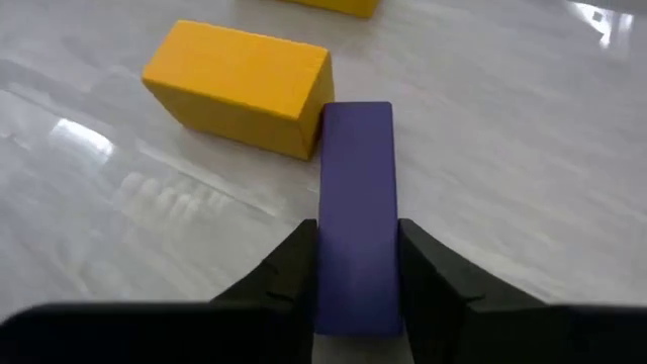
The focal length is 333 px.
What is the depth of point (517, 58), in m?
0.12
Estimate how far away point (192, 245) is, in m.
0.11
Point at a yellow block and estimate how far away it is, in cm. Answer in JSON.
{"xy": [238, 85], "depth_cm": 9.2}
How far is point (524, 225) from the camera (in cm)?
10.4
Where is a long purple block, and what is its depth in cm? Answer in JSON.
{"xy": [356, 192], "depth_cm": 9.5}
